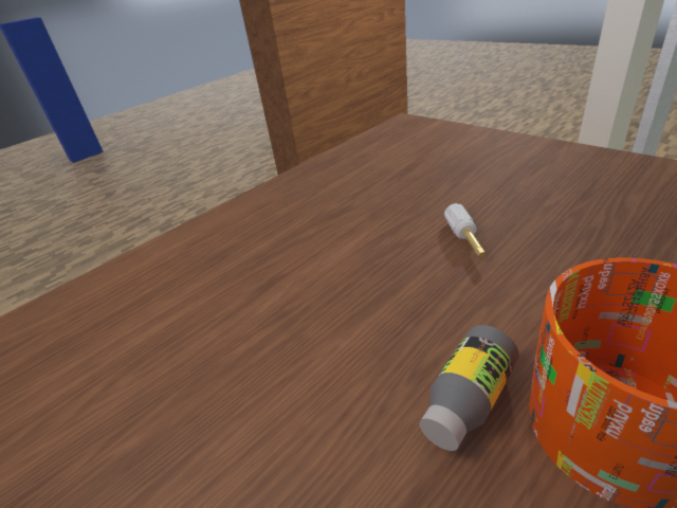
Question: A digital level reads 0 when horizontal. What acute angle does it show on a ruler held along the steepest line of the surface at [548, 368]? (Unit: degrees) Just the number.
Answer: 88

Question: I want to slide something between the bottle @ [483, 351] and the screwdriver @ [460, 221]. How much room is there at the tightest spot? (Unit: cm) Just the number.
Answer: 13.0

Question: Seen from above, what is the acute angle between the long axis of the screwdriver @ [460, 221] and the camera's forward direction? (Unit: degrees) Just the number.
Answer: 1

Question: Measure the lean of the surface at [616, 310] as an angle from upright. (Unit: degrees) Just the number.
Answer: 2

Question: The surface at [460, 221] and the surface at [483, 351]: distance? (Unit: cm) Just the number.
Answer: 21.9

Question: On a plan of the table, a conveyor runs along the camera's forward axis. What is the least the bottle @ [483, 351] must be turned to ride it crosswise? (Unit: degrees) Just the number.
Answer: 52

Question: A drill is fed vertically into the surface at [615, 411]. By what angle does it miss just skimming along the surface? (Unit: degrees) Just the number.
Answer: 1

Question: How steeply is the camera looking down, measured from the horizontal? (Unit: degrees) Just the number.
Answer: 36

